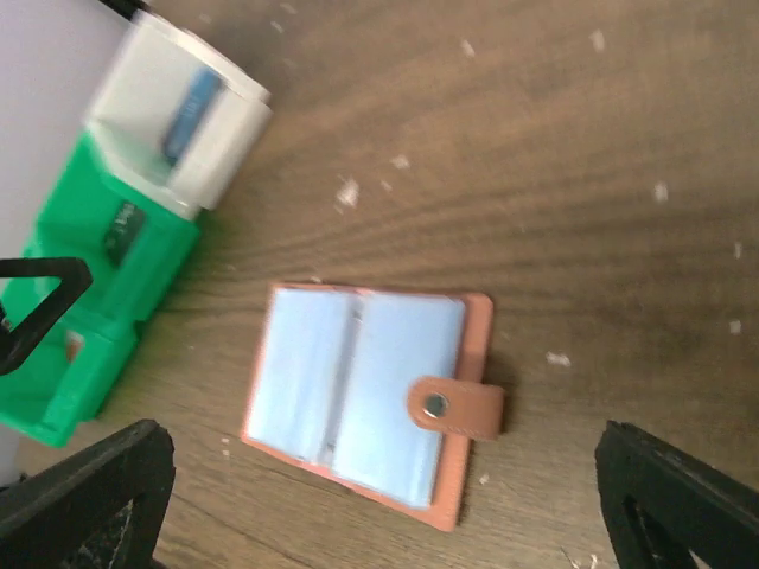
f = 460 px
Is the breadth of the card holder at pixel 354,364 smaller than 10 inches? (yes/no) yes
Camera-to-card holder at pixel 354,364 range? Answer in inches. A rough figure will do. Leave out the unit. 10
